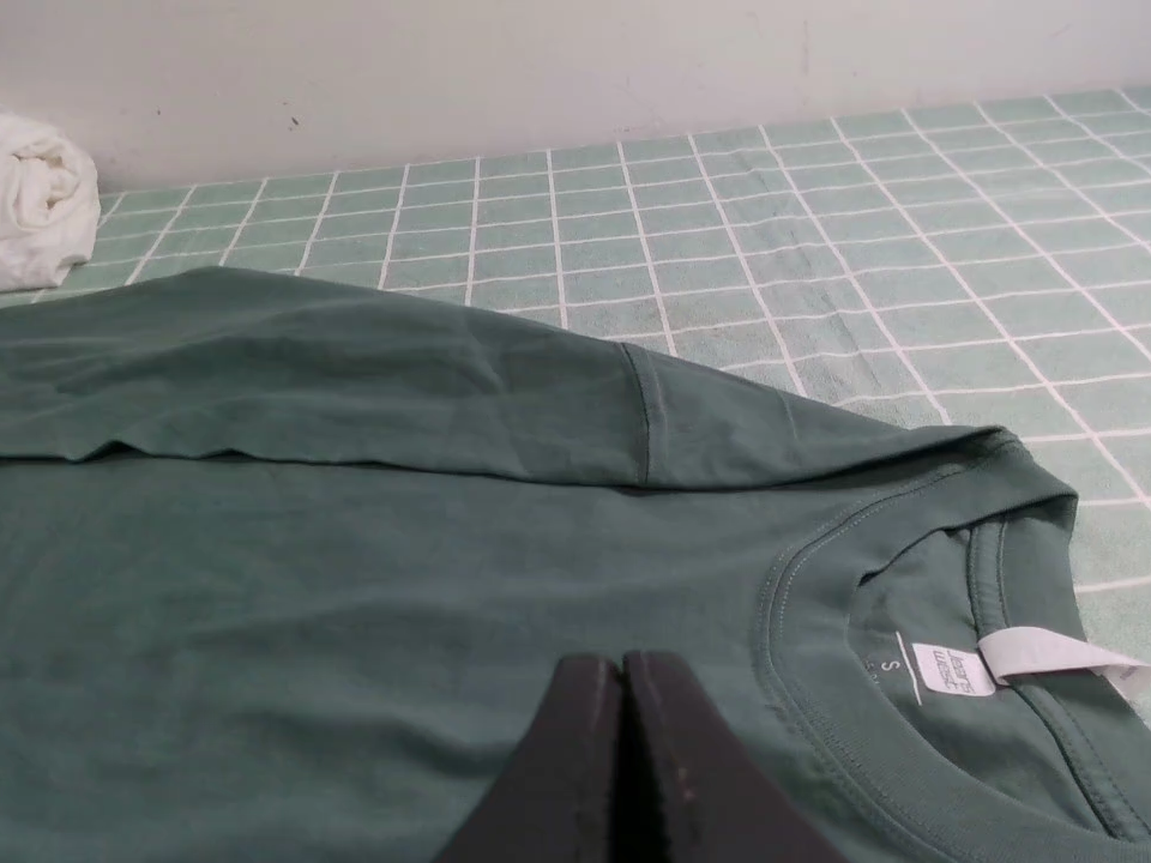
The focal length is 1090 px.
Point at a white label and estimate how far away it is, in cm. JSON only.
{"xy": [954, 675], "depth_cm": 31.5}
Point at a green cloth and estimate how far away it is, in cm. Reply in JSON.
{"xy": [230, 517], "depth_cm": 41.0}
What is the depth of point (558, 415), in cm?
44.5
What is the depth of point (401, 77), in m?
0.723
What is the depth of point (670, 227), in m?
0.615
